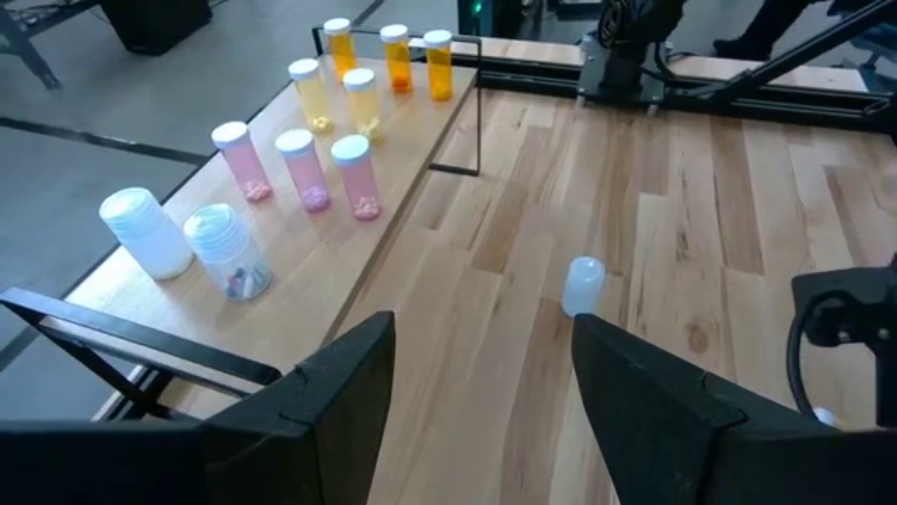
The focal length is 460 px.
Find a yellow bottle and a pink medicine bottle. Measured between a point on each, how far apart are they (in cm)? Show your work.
Yellow bottle: pixel (437, 39), depth ≈ 42.2 cm
Pink medicine bottle: pixel (295, 142), depth ≈ 32.2 cm
Difference across the image ≈ 15.6 cm
Depth difference = 42.2 - 32.2 = 10.0 cm
Total distance = √(difference across the image² + depth difference²) = √(15.6² + 10.0²) = 18.5 cm
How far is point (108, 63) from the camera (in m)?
2.81
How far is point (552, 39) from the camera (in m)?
2.42
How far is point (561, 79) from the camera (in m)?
0.73
